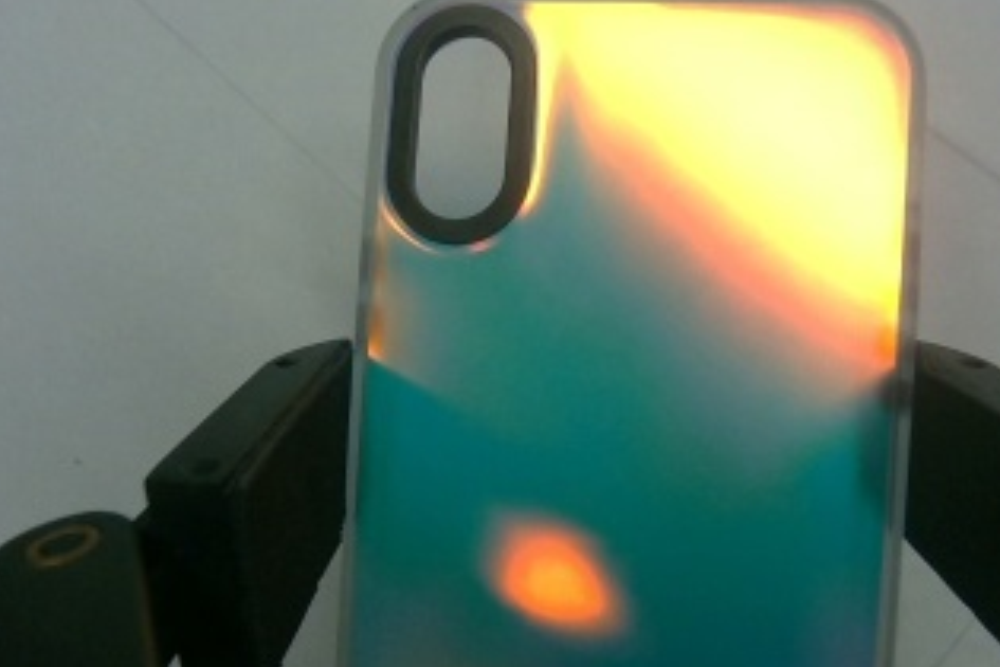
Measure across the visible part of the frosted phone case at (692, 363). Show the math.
Real span ≈ 6.4 cm
Endpoints: (363, 352), (902, 370)
Span in the image = sqrt((902 - 363)^2 + (370 - 352)^2) = 539 px
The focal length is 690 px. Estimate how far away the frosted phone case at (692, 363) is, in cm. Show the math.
Distance = focal length * real span / span in the image = 690 * 6.4 / 539 = 8.2 cm
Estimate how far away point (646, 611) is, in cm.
8.0
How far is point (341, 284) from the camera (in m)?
0.148
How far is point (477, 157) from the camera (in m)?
0.152
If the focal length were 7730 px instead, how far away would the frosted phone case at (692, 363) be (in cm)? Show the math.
Distance = focal length * real span / span in the image = 7730 * 6.4 / 539 = 91.8 cm
